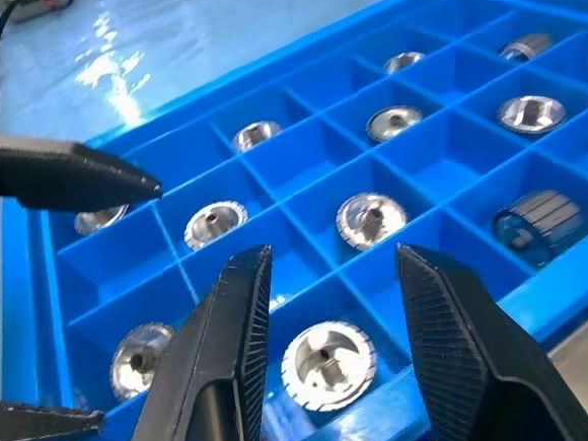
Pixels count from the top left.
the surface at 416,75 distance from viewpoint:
245 mm
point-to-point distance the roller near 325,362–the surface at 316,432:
47 mm
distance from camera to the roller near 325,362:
157 mm
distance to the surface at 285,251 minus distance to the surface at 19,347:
62 mm
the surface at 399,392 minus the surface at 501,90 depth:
-106 mm
